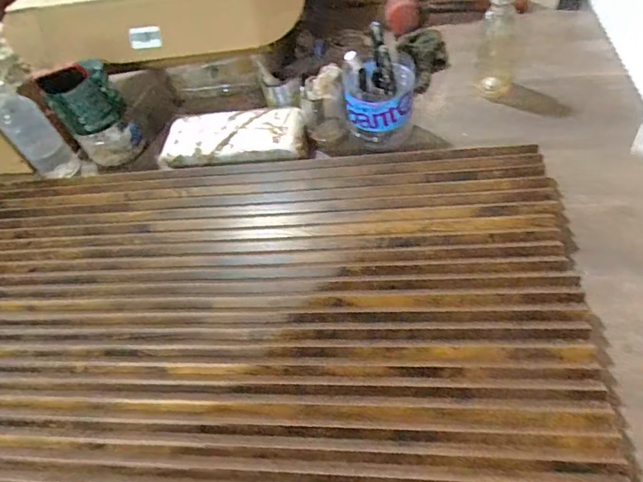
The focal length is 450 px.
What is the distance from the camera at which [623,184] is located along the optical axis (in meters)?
0.61

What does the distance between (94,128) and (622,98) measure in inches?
34.98

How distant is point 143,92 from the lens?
2.873ft

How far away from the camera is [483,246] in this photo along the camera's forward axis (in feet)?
1.74

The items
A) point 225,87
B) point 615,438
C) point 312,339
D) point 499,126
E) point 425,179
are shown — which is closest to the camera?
point 615,438

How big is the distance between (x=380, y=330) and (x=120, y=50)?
0.99 metres

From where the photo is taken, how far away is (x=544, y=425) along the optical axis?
398mm

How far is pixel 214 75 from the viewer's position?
2.968 feet

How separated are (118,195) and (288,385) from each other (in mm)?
423

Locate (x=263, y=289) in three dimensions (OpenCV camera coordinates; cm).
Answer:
(-6.9, 5.8, 53.1)

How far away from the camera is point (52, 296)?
55.3 centimetres

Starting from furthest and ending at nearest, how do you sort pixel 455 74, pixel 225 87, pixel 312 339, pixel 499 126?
pixel 225 87
pixel 455 74
pixel 499 126
pixel 312 339

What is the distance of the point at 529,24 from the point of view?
90.4 cm

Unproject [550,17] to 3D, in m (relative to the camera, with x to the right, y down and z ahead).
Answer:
(0.461, -0.451, 0.901)

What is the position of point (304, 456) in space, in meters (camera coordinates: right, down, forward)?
(-0.016, 0.201, 0.418)

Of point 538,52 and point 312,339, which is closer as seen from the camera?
point 312,339

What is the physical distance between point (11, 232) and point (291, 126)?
445 millimetres

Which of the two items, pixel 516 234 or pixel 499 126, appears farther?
pixel 499 126

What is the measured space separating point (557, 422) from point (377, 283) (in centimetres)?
21.7

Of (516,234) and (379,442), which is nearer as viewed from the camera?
(379,442)

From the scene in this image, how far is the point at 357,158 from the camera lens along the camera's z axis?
65.3cm

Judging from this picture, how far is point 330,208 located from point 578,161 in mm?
374

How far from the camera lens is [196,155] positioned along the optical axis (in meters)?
0.74
